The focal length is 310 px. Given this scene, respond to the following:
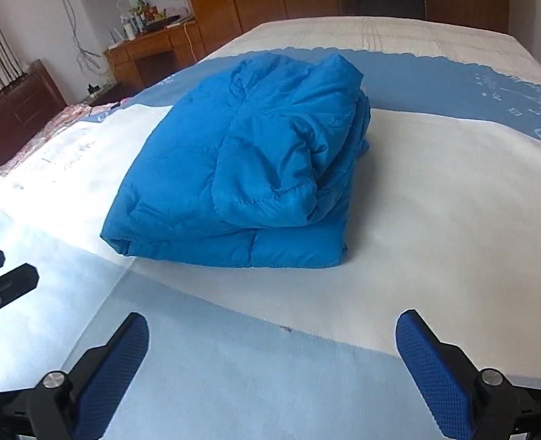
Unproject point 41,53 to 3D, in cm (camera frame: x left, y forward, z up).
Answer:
(197.9, 183.3, 144.6)

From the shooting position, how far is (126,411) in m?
0.176

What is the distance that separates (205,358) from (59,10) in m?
3.199

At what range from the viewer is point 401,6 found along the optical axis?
1375 mm

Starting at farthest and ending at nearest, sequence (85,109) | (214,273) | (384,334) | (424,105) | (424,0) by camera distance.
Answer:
(85,109) > (424,0) > (424,105) > (214,273) > (384,334)

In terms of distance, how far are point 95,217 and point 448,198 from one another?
1.348 ft

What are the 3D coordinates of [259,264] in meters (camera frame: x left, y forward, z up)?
(0.009, 0.242, -0.034)

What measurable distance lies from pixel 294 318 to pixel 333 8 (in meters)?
2.108

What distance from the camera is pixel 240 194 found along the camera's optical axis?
0.203m

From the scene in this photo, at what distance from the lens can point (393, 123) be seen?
0.392 metres

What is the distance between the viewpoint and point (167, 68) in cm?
251.7

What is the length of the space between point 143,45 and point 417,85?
105.09 inches

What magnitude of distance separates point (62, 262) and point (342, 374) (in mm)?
318

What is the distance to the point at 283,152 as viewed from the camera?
0.691 feet

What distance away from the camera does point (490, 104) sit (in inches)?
15.57

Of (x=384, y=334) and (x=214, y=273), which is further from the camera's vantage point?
(x=214, y=273)

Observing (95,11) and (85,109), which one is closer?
(85,109)

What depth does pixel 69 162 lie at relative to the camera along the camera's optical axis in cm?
52.0

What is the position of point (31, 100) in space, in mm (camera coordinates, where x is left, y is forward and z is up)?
(1916, 1796, 959)

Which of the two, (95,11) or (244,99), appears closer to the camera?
(244,99)

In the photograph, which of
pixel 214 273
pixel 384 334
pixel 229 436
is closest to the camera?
pixel 229 436

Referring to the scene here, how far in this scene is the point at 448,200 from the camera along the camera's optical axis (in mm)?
280

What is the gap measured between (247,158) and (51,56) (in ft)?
9.614
